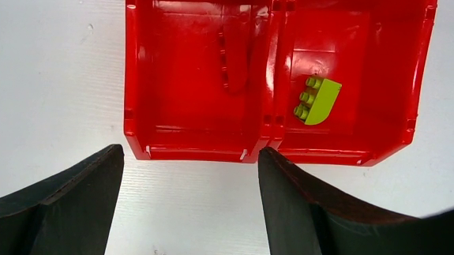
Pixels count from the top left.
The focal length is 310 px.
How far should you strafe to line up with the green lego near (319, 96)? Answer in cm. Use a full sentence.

Relative to the jaws, the side-to-side position of the green lego near (319, 96) is 11.8 cm right.

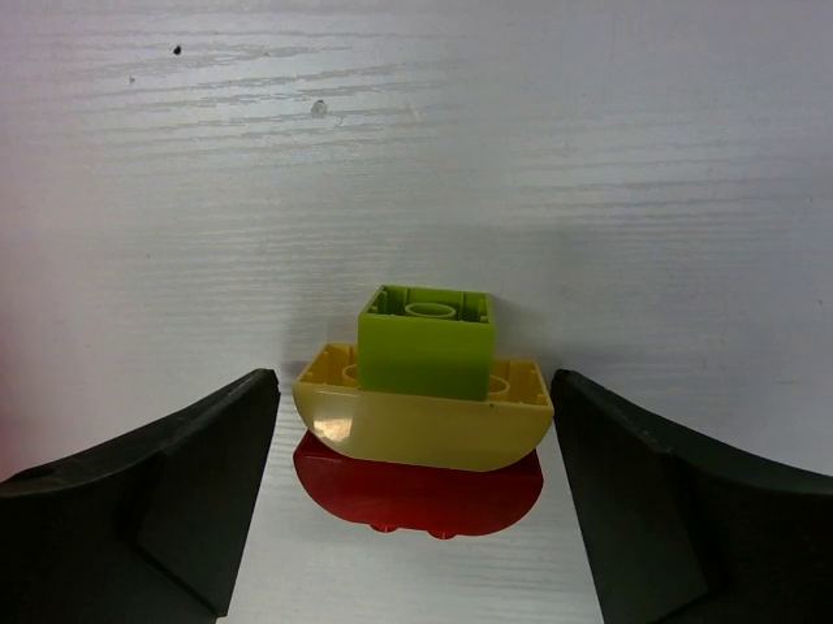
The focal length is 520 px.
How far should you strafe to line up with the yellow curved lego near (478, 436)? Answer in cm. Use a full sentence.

Relative to the jaws, the side-to-side position of the yellow curved lego near (478, 436) is 1.5 cm right.

